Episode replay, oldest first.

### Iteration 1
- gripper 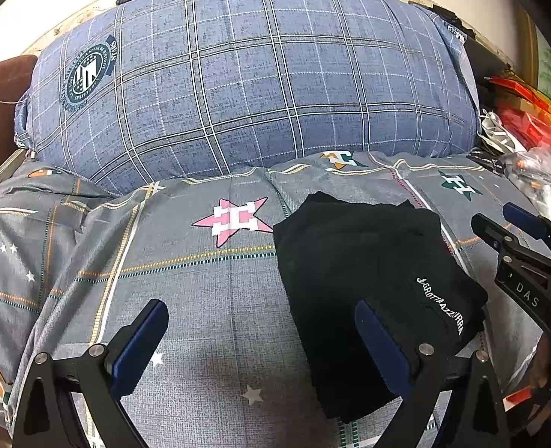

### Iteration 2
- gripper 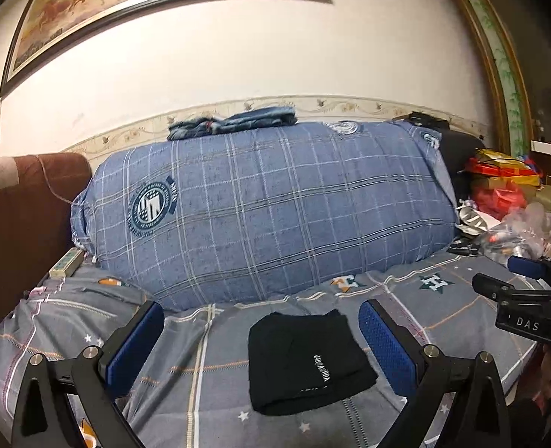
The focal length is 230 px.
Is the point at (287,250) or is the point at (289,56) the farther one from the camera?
point at (289,56)
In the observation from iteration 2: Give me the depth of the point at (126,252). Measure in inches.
20.3
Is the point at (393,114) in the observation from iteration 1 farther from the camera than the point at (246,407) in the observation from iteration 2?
Yes.
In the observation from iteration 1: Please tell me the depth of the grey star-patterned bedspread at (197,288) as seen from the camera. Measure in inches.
8.4
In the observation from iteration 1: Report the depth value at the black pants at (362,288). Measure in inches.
6.2
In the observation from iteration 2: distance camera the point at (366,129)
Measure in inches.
27.1
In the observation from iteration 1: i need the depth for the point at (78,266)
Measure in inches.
9.3
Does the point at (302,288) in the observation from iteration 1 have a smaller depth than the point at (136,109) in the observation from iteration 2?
Yes.
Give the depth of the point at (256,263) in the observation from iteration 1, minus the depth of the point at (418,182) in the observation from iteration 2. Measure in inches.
-17.4
